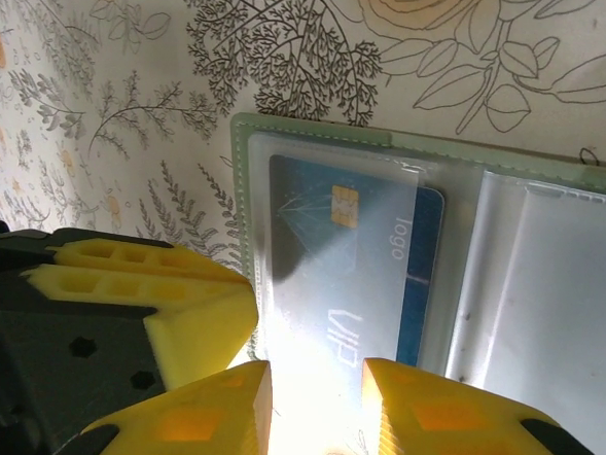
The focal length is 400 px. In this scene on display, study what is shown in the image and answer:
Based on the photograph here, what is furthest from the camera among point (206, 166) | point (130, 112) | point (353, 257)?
point (130, 112)

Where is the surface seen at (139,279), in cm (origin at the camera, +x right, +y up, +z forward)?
(-4.8, -1.5, 11.9)

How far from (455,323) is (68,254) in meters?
0.12

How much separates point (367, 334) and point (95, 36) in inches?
7.22

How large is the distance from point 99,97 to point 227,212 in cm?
10.4

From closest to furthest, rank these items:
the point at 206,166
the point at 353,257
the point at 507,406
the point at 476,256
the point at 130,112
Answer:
the point at 507,406
the point at 476,256
the point at 353,257
the point at 206,166
the point at 130,112

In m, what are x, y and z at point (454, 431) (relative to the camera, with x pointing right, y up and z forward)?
(0.023, -0.031, 0.060)

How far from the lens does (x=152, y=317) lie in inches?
4.11

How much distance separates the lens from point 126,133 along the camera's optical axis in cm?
20.0

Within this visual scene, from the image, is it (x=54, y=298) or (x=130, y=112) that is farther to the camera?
(x=130, y=112)

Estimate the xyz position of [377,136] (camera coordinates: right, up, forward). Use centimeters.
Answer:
(2.0, 2.4, 10.7)

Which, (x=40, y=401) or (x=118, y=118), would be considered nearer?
(x=40, y=401)

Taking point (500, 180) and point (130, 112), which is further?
point (130, 112)

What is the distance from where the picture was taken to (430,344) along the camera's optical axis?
10.7 cm

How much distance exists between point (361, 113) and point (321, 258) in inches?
1.76

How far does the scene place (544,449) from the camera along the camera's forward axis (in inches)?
2.14

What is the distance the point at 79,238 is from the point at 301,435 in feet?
0.41

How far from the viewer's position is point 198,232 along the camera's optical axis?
18.5 centimetres

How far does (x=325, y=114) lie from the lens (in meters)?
0.12

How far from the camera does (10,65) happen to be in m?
0.28

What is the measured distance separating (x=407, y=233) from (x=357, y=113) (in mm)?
36

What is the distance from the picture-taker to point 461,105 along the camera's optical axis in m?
0.09

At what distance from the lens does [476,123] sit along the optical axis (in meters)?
0.09
